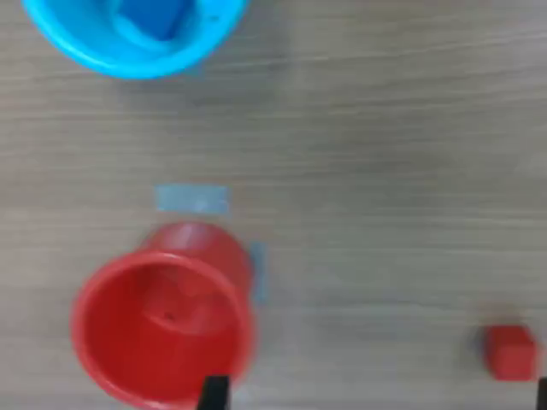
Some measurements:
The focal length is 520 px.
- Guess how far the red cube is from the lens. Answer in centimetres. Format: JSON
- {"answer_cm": 31.5}
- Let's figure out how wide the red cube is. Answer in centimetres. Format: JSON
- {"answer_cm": 3.2}
